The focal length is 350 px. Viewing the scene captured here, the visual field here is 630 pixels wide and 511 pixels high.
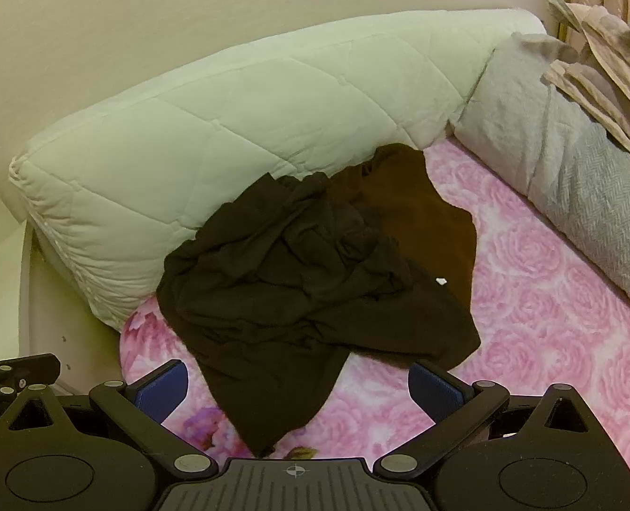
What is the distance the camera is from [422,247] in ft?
1.643

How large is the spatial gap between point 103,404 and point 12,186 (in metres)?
0.638

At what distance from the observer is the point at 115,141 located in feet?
1.378

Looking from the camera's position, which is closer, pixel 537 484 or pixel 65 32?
pixel 537 484

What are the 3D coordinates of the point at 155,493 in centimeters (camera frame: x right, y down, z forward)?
(-2.6, 3.8, 4.4)

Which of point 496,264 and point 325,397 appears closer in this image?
point 325,397

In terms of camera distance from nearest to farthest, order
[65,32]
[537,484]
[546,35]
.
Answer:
1. [537,484]
2. [65,32]
3. [546,35]

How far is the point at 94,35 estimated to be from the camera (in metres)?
0.410

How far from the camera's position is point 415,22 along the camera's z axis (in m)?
0.598

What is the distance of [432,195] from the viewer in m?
0.598

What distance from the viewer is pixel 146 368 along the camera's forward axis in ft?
1.480

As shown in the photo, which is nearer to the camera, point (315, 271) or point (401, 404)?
point (401, 404)

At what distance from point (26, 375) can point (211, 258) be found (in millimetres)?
372

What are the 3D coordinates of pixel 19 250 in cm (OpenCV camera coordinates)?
(-49.6, -1.8, 45.1)

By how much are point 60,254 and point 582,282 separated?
34.11 inches

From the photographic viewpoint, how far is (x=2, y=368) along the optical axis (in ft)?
0.372

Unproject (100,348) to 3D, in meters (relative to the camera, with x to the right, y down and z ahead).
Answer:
(-0.430, 0.183, 0.608)

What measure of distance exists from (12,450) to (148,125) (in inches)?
18.97

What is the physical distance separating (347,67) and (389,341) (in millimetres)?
438

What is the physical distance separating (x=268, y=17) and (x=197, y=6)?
5.32 inches

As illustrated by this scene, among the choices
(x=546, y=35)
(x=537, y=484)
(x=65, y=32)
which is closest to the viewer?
(x=537, y=484)

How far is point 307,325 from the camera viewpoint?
17.57 inches

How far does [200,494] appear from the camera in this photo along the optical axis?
0.046 meters
